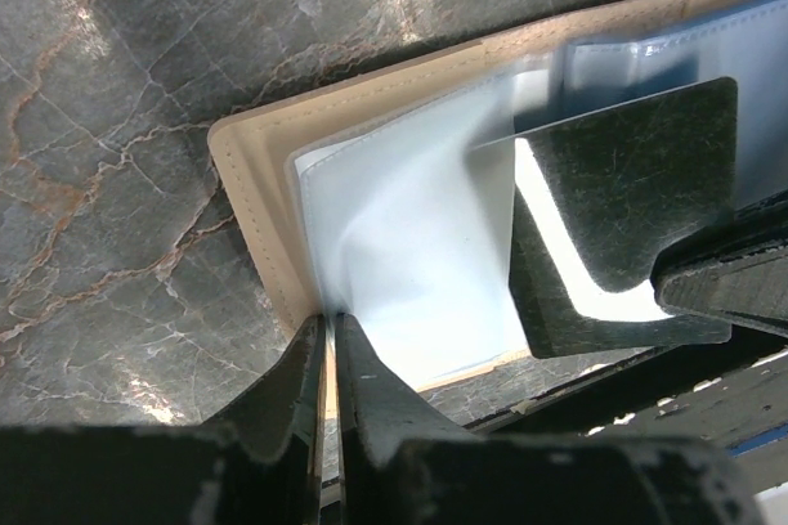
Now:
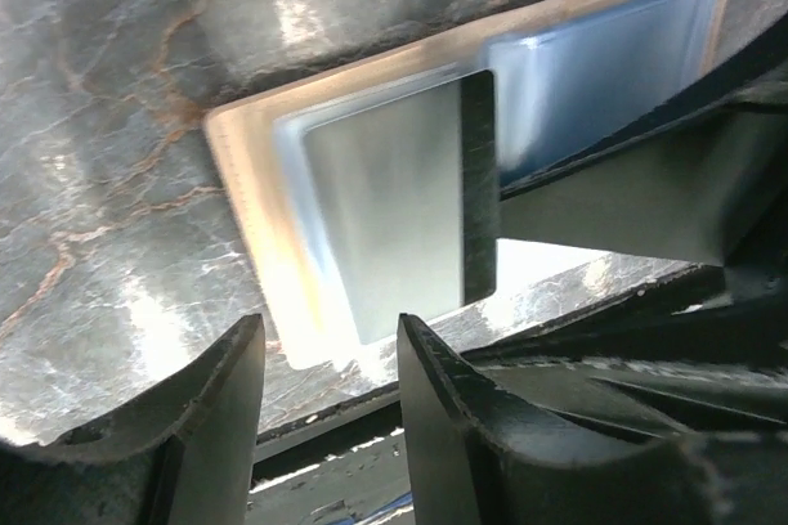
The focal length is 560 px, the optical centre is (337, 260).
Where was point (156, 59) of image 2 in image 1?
[9, 148]
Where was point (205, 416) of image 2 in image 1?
on the gripper
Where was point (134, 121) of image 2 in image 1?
[11, 216]
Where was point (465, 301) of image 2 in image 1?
hidden
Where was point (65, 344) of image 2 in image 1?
hidden
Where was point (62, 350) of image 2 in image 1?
hidden
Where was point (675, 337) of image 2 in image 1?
moved
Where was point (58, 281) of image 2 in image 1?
out of view
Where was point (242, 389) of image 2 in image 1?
on the gripper
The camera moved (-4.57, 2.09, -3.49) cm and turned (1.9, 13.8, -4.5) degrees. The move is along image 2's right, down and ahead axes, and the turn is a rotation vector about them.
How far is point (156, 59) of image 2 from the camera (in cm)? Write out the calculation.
Match in image 1: (9, 148)
Lens distortion: small
Corrected for the turn = (9, 148) rotated by (-1.9, -13.8, 4.5) degrees = (-191, 111)
Disparity in x = -191 - 156 = -347 px
Pixels from centre = -191 - 337 = -528 px
Depth = (focal length * move right - pixels from centre * move ahead) / disparity = (560 * (-4.57) - (-528) * (-3.49)) / (-347) = (-2559.2 - 1842.72) / (-347) = -4401.92 / (-347) = 12.7 cm
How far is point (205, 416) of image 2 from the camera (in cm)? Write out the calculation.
Match in image 1: it moves with the camera, so can't triangulate
Estimated depth ≈ 8.3 cm
